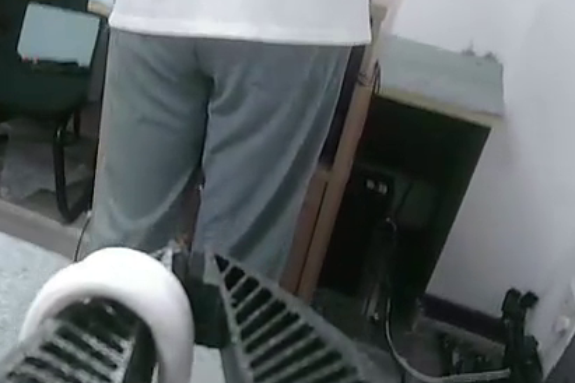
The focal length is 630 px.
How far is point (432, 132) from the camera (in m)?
1.448
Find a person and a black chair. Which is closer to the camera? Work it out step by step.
Person: pixel (225, 9), depth ≈ 79.3 cm
Black chair: pixel (3, 83), depth ≈ 175.7 cm
Depths: 79.3 < 175.7
Closer to the camera: person
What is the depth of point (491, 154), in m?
1.548
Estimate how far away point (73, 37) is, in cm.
180.2
